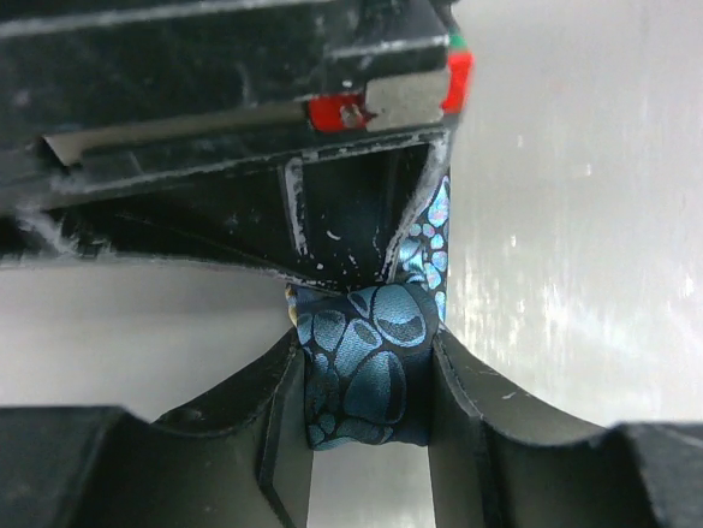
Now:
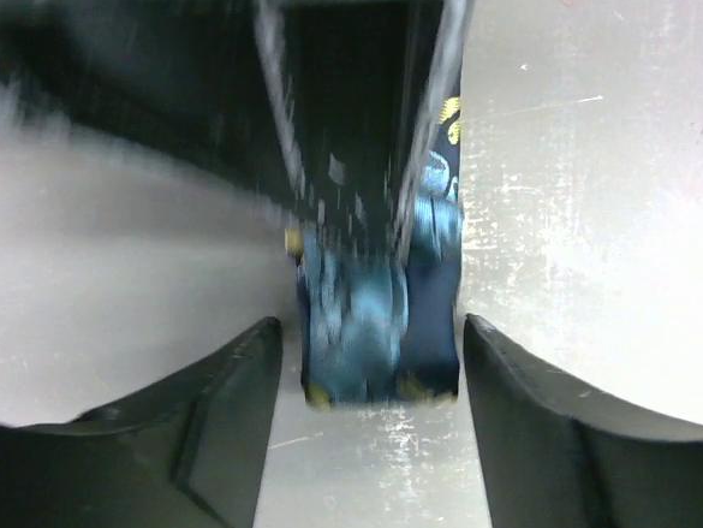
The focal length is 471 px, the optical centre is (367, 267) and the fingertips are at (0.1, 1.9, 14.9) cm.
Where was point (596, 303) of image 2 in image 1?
[596, 362]
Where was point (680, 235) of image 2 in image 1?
[672, 295]
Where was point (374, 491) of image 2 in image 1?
out of view
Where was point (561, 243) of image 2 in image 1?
[559, 303]
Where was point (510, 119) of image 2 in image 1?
[508, 198]
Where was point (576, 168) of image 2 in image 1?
[570, 234]
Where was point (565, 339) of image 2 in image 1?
[567, 398]
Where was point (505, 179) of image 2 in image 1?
[505, 244]
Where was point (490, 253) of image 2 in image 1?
[493, 313]
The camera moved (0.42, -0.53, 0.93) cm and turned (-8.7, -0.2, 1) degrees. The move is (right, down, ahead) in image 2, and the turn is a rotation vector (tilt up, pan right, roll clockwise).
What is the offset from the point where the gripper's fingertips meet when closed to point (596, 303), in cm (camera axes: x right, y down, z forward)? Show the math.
In image 1: (596, 362)
Lens distortion: small
Corrected for the turn = (596, 362) rotated by (8.7, 0.2, -1) degrees = (595, 285)
Shift in y = 285 − 303 = -18 px
Pixels from centre = 285 − 267 = 18 px
Depth = (focal length × move down − pixels from centre × move ahead) ÷ shift = (471 × (-0.53) − 18 × 0.93) ÷ (-18) = (-249.63 − 16.74) ÷ (-18) = -266.37 ÷ (-18) = 14.8 cm
Right of the camera = (x − centre x) × depth ÷ focal length = (596 − 367) × 14.8 ÷ 471 = 7.2 cm
Down from the camera = (y − centre y) × depth ÷ focal length = (303 − 267) × 14.8 ÷ 471 = 1.1 cm
From the fingertips = (right, down, depth) − fingertips = (7.2, 1.1, 14.8) − (0.1, 1.9, 14.9) = (7.1, -0.8, -0.1) cm
Between the fingers? no
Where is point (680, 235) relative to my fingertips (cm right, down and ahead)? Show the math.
In image 1: (672, 295)
Lens distortion: small, but the parallax is too slight for a reliable depth
Depth by eye ≈ 14.9 cm
Right of the camera = (x − centre x) × depth ÷ focal length = (680 − 367) × 14.9 ÷ 471 = 9.9 cm
Down from the camera = (y − centre y) × depth ÷ focal length = (235 − 267) × 14.9 ÷ 471 = -1.0 cm
From the fingertips = (right, down, depth) − fingertips = (9.9, -1.0, 14.9) − (0.1, 1.9, 14.9) = (9.8, -2.9, 0.0) cm
Between the fingers? no
